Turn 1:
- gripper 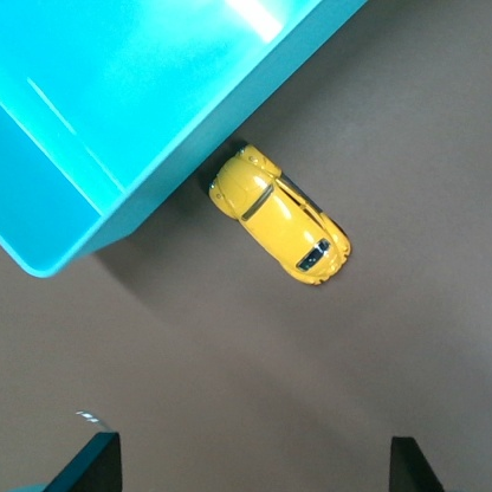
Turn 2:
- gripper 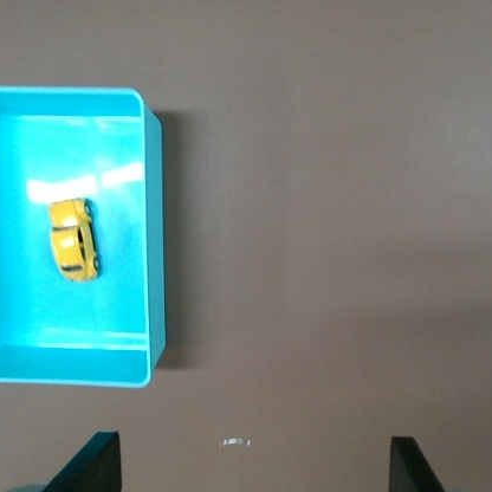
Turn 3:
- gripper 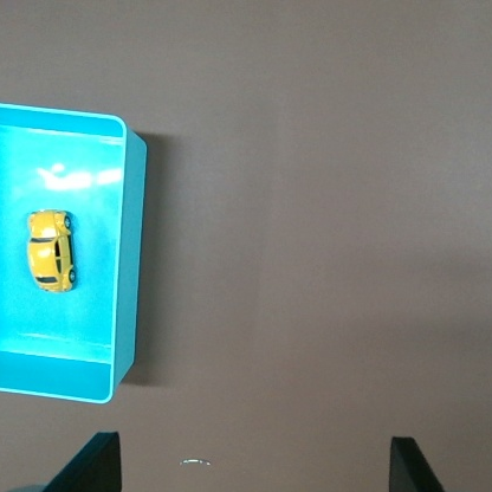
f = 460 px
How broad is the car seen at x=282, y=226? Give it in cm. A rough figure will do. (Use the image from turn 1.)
Close to 4 cm.
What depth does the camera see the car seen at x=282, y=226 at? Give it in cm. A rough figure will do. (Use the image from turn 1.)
It's 30 cm away.
